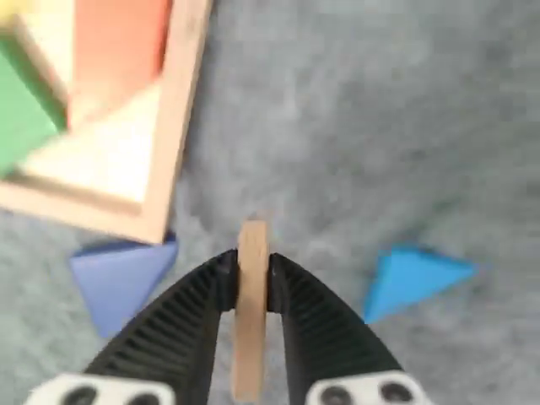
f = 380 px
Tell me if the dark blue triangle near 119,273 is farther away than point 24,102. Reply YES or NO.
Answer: YES.
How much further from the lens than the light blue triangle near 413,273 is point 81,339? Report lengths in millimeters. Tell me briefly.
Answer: Around 28 mm, I think.
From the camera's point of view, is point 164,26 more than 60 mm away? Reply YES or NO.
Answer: YES.
